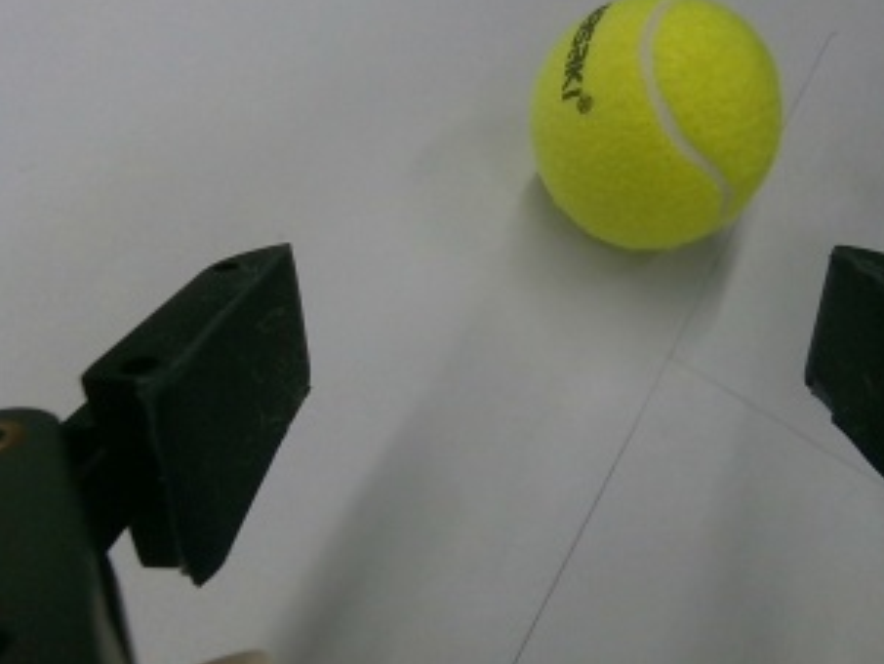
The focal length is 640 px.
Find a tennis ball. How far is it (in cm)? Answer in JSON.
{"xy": [657, 86], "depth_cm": 14.3}
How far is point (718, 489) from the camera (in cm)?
16.3
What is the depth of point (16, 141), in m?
0.176
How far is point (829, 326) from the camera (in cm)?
9.4
